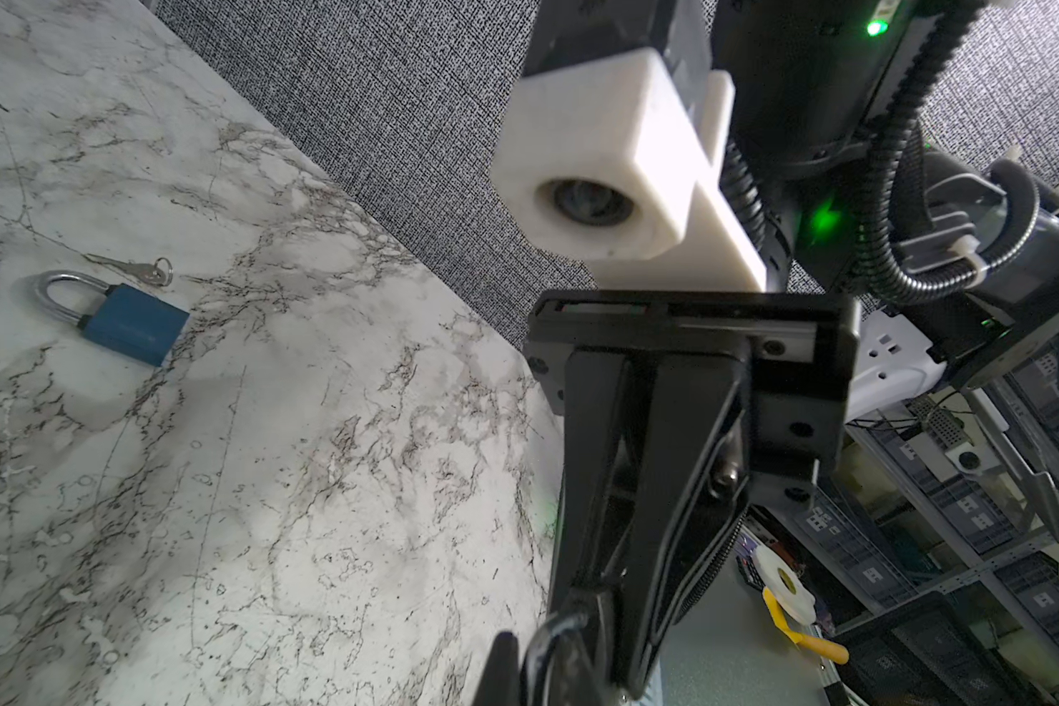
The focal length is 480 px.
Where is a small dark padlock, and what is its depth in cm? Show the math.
Pixel: (136, 325)
Edge pixels: (95, 342), (117, 284)
Size in the image = sqrt((117 - 95)**2 + (342 - 284)**2) = 62 px
Actual size ~ 3.7 cm
Distance = focal length * actual size / size in the image = 480 * 3.7 / 62 = 28.6 cm
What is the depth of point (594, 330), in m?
0.15
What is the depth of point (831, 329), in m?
0.13
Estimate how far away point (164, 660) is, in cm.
21.5
